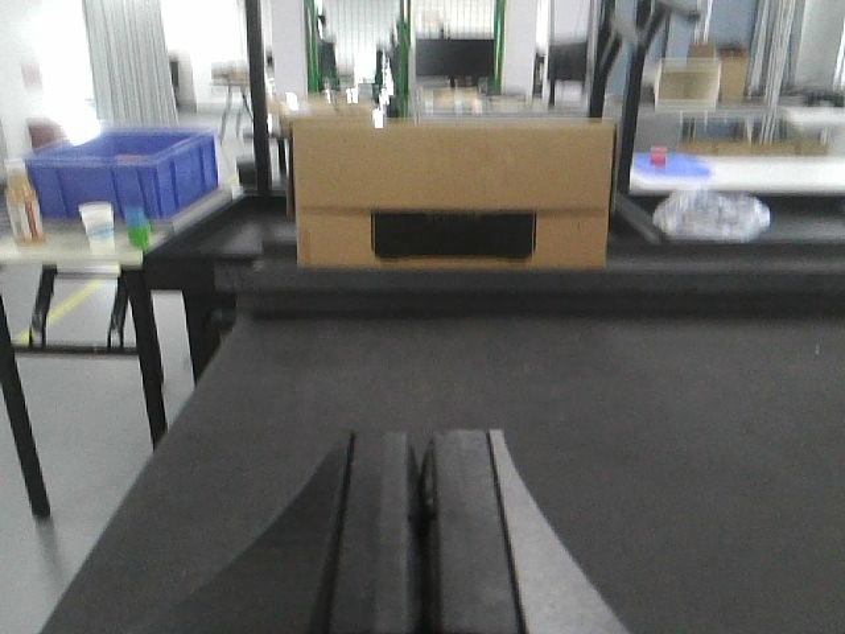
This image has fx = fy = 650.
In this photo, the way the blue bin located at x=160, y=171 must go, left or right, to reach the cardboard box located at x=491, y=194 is right.
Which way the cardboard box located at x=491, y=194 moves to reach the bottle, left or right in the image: left.
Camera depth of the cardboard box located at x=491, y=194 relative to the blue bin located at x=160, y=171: closer.
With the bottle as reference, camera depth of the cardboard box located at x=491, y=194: closer.
